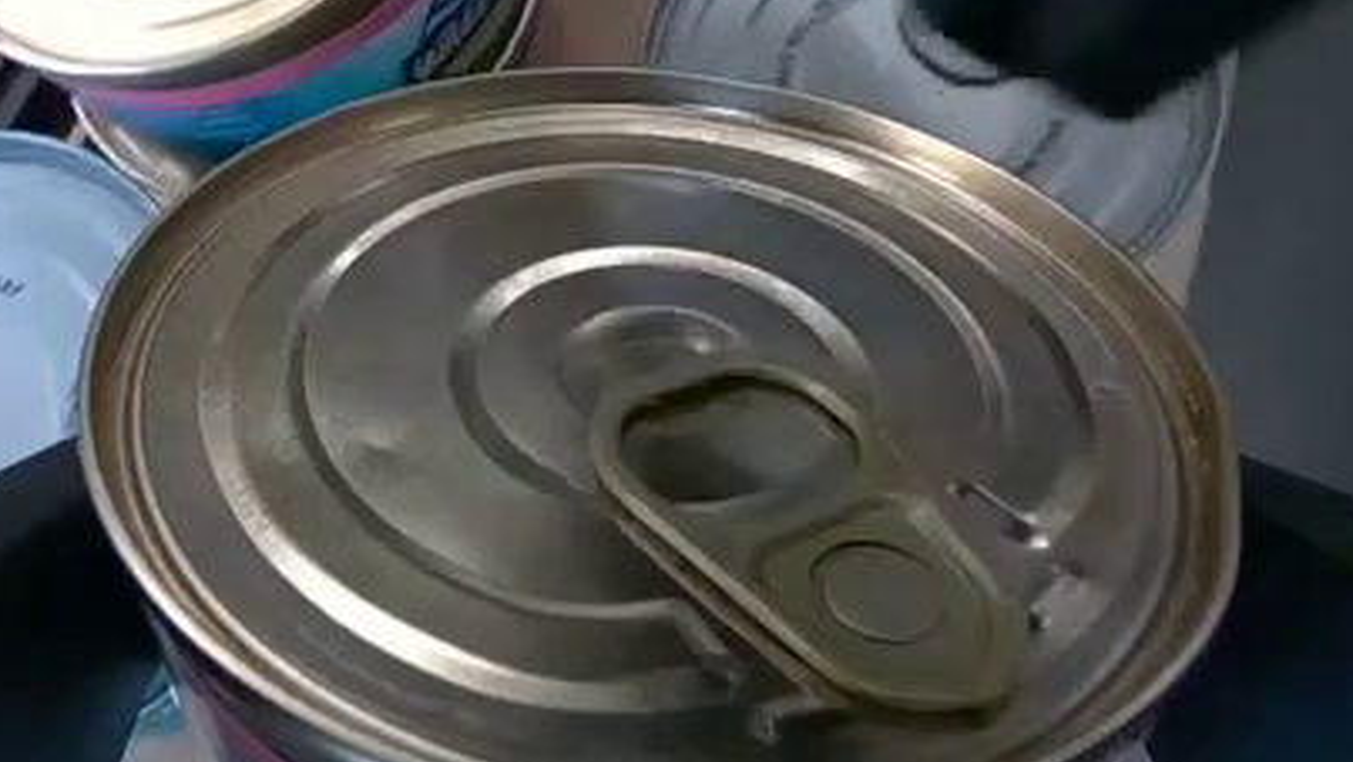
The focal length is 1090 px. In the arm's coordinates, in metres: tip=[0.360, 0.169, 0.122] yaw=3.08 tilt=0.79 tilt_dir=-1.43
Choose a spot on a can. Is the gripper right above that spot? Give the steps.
Can: pixel (666, 511)
Going straight down, the gripper lands at: (623, 439)
Gap right in the picture ~ 0.007 m
Gap up in the picture ~ -0.015 m
Picture right, in the arm's axes = (cos(yaw), sin(yaw)) = (cos(3.08), sin(3.08)) = (-0.998, 0.062)
Picture up, in the arm's axes = (-sin(yaw), cos(yaw)) = (-0.062, -0.998)
Move = gap right * picture right + gap up * picture up = 0.007 * (-0.998, 0.062) + (-0.015) * (-0.062, -0.998) = (-0.006, 0.015) m
Target = tip + move = (0.360, 0.169) + (-0.006, 0.015) = (0.354, 0.184) m
Length of the move = sqrt((-0.006)**2 + 0.015**2) = 0.016 m
Lined up (within 0.02 m)? 0.016 < 0.02, so yes
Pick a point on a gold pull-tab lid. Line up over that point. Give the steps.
Gold pull-tab lid: pixel (824, 558)
Going straight down, the gripper lands at: (623, 439)
Gap right in the picture ~ 0.016 m
Gap up in the picture ~ -0.018 m
Picture right, in the arm's axes = (cos(yaw), sin(yaw)) = (cos(3.08), sin(3.08)) = (-0.998, 0.062)
Picture up, in the arm's axes = (-sin(yaw), cos(yaw)) = (-0.062, -0.998)
Move = gap right * picture right + gap up * picture up = 0.016 * (-0.998, 0.062) + (-0.018) * (-0.062, -0.998) = (-0.015, 0.019) m
Target = tip + move = (0.360, 0.169) + (-0.015, 0.019) = (0.345, 0.188) m
Length of the move = sqrt((-0.015)**2 + 0.019**2) = 0.024 m
Already lined up (within 0.02 m)? 0.024 >= 0.02, so no
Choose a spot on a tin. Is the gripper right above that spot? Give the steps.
Tin: pixel (1106, 166)
Going straight down, the gripper lands at: (623, 439)
Gap right in the picture ~ 0.075 m
Gap up in the picture ~ 0.060 m
Picture right, in the arm's axes = (cos(yaw), sin(yaw)) = (cos(3.08), sin(3.08)) = (-0.998, 0.062)
Picture up, in the arm's axes = (-sin(yaw), cos(yaw)) = (-0.062, -0.998)
Move = gap right * picture right + gap up * picture up = 0.075 * (-0.998, 0.062) + 0.060 * (-0.062, -0.998) = (-0.079, -0.055) m
Target = tip + move = (0.360, 0.169) + (-0.079, -0.055) = (0.281, 0.114) m
Length of the move = sqrt((-0.079)**2 + (-0.055)**2) = 0.096 m
Lined up (within 0.02 m)? 0.096 >= 0.02, so no
